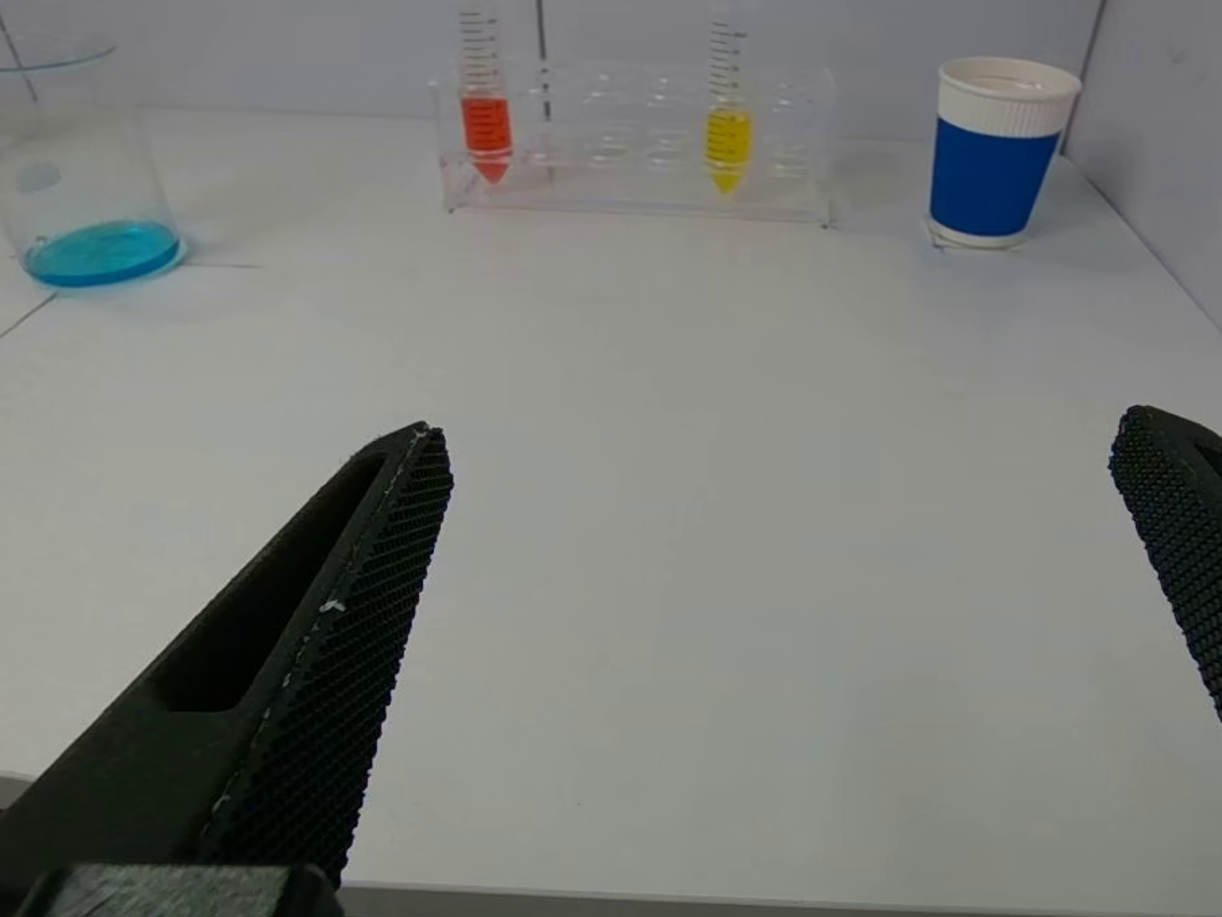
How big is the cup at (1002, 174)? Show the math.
Physical span ≈ 10.8 cm
Opposite edges: (997, 248), (1011, 59)
Span in pixels = √((1011 - 997)² + (248 - 59)²) = 190 px
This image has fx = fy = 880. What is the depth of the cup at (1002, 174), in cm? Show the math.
Depth = focal length × physical span / span in pixels = 880 × 10.8 / 190 = 50.0 cm
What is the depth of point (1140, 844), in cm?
22.6
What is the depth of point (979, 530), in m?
0.322
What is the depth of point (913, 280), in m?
0.484
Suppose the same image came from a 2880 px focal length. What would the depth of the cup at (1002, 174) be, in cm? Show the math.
Depth = focal length × physical span / span in pixels = 2880 × 10.8 / 190 = 163.7 cm
